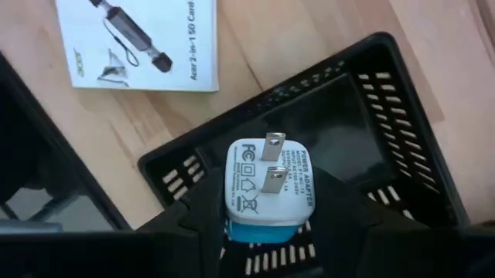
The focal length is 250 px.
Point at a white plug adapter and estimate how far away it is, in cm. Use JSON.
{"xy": [268, 170], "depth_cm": 8.9}
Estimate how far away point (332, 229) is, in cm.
8.3
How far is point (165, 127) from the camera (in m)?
0.204
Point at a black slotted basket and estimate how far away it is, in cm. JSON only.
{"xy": [344, 108], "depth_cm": 18.8}
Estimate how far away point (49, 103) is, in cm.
22.8
